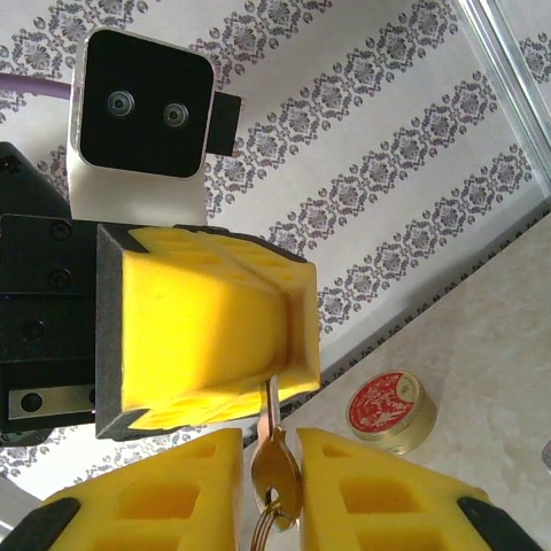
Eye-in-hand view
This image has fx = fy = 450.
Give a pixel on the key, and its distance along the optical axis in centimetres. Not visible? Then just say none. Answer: (273, 465), 8.9 centimeters
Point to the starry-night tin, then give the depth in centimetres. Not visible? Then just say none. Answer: none
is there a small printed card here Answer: No
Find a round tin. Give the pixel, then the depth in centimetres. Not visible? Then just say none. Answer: (389, 410), 50.6 centimeters
